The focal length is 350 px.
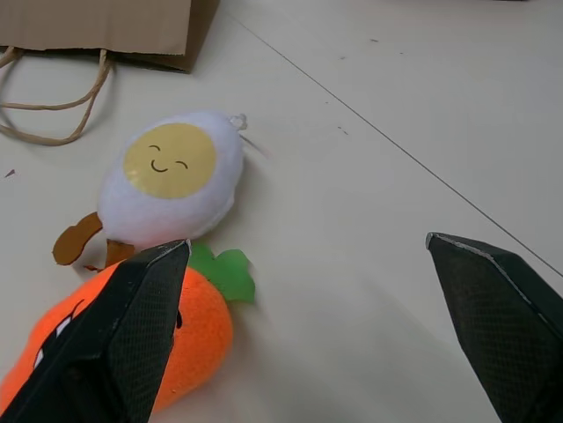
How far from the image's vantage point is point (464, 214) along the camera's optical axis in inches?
8.97

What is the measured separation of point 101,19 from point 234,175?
18.7 cm

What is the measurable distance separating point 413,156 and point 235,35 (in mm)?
192

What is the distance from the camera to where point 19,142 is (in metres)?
0.23

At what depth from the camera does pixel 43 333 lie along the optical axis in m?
0.13

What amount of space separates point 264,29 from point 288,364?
288mm

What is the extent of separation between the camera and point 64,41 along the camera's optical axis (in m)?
0.27

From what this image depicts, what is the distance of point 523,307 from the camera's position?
64 mm

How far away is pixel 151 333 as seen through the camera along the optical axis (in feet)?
0.24

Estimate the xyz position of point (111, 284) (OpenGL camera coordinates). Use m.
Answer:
(-0.033, -0.015, -0.069)

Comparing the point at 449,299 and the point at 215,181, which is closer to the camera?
the point at 449,299

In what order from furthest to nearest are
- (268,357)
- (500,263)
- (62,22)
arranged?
(62,22), (268,357), (500,263)

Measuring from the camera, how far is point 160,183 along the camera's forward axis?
175mm

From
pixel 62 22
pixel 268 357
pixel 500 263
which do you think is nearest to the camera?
pixel 500 263

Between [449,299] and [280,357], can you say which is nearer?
[449,299]

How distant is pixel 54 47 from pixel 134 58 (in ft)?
0.19

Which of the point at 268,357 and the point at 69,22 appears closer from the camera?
the point at 268,357

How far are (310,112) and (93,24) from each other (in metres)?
0.18

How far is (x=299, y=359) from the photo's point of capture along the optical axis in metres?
0.17

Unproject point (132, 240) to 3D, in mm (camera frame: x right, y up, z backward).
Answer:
(-73, -15, -174)

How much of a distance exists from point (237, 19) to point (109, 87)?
14.1cm

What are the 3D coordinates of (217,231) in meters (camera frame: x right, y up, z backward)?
(-0.035, -0.012, -0.205)

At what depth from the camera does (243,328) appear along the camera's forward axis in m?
0.17
